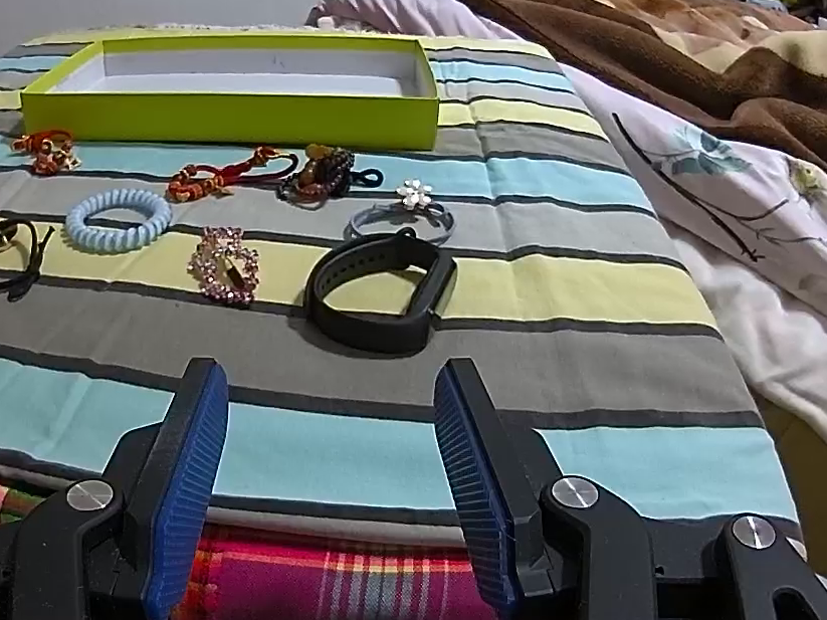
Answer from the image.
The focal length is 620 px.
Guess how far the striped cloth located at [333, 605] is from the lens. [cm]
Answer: 13.9 cm from the camera.
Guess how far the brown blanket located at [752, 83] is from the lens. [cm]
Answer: 62.3 cm from the camera.
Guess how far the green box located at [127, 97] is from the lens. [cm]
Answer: 37.1 cm from the camera.
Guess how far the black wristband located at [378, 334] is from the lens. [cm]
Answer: 22.2 cm from the camera.
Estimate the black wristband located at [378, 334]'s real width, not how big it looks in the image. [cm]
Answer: Just about 5.2 cm.
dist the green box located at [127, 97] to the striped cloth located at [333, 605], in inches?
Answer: Looks like 12.5 in.
